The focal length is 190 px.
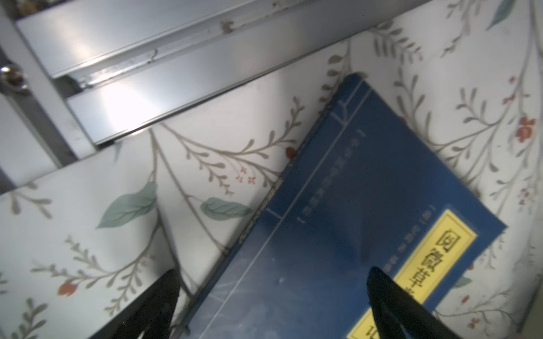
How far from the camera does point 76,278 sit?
0.09m

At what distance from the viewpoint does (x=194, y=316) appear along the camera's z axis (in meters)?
0.09

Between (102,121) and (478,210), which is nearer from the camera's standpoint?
(102,121)

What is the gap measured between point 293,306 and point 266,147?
0.08 metres

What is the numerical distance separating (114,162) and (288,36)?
9.1 cm

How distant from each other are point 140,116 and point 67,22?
37 millimetres

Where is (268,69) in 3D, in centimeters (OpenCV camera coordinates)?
(-0.1, -4.2, 8.5)

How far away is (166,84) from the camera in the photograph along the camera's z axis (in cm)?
8.0

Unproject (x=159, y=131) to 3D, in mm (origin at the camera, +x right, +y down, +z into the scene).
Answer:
(-48, -15, 82)

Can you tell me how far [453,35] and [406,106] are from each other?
3.9cm

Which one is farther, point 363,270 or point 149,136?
point 363,270

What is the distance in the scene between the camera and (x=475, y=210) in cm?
10.6

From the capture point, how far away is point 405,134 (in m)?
0.09

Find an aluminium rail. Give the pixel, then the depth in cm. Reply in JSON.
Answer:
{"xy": [176, 73], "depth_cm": 8.0}

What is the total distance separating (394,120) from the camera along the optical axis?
8.8 centimetres

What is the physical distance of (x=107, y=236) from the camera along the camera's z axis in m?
0.09

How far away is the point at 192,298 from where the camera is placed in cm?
10.0
